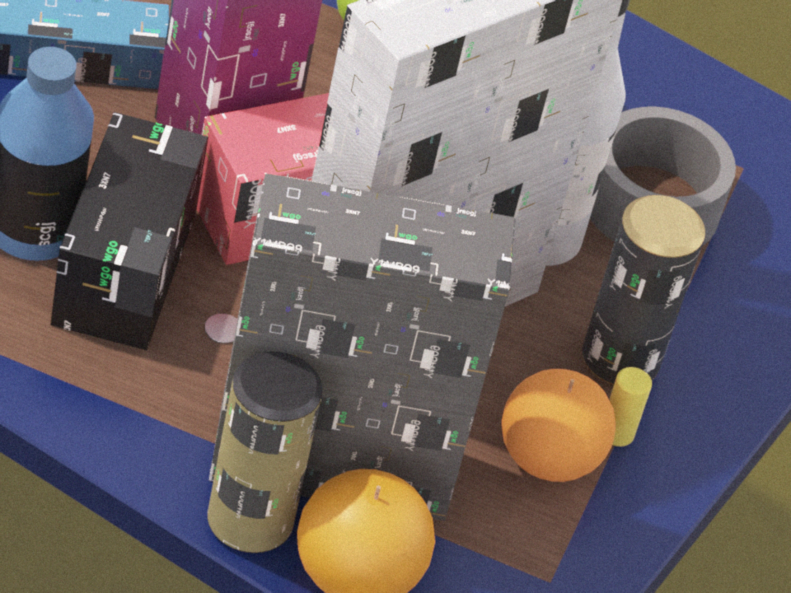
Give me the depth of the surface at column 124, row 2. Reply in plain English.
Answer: Roughly 2.16 m.
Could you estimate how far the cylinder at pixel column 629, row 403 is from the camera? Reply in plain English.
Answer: 1.98 m, roughly.
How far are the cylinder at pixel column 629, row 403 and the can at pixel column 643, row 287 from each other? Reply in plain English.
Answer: 0.07 m
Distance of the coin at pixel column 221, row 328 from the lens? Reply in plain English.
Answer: Somewhere near 2.02 m.
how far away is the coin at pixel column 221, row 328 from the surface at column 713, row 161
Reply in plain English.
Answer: Best guess: 0.37 m.
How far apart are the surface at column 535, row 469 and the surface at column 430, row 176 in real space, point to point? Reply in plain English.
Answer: About 0.20 m.
